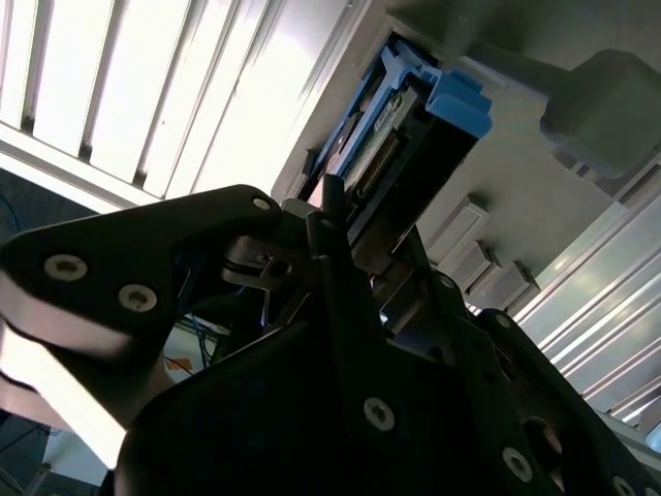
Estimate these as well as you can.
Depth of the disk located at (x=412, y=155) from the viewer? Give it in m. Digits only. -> 0.121
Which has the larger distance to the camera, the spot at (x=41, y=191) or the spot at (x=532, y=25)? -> spot at (x=41, y=191)
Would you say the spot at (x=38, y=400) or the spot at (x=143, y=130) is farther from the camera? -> spot at (x=143, y=130)
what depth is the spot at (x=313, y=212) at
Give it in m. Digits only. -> 0.121
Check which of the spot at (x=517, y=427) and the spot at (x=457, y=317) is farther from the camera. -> spot at (x=457, y=317)
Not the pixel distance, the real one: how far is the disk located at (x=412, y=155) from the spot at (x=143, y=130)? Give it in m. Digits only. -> 0.222
